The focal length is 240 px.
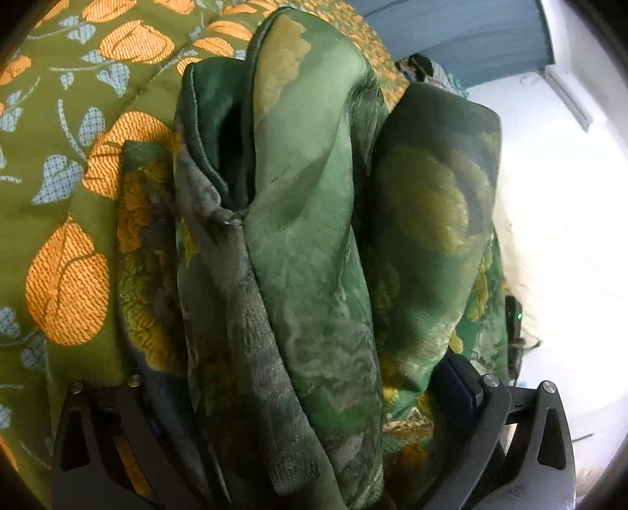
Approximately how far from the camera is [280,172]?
54 mm

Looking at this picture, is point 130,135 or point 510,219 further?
point 510,219

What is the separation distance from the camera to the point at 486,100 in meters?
1.585

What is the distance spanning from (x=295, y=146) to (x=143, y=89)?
8.9cm

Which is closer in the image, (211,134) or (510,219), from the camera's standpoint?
(211,134)

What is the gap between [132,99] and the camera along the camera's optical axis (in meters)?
0.066

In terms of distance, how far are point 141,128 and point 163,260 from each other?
2.30 inches

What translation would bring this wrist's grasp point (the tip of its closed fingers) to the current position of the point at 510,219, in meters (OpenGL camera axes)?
(1.367, 0.316, -1.099)

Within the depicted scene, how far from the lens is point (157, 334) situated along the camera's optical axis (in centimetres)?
6.2

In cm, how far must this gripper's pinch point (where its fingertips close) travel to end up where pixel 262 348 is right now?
8.1

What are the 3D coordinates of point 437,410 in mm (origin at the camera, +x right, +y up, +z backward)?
(50, -59, -74)

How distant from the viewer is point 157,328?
0.206ft

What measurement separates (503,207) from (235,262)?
6.119 feet

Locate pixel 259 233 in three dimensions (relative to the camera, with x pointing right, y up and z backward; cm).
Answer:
(-1.1, 0.6, -5.3)

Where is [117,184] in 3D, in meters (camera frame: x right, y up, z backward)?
(-0.069, 0.027, -0.063)

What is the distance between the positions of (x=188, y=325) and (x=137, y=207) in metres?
0.045

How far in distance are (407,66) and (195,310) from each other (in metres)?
2.531

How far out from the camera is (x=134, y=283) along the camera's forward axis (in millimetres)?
63

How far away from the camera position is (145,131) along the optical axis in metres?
0.072

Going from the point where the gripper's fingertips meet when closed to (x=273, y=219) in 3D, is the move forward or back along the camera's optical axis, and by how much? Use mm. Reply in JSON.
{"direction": "back", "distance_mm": 76}

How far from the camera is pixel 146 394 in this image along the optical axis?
0.056m

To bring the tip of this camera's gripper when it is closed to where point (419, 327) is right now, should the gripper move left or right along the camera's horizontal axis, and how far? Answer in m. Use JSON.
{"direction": "right", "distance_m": 0.034}

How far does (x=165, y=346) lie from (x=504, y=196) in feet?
6.367

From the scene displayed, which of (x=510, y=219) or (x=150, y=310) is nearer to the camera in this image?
(x=150, y=310)

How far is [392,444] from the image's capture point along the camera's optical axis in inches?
2.96
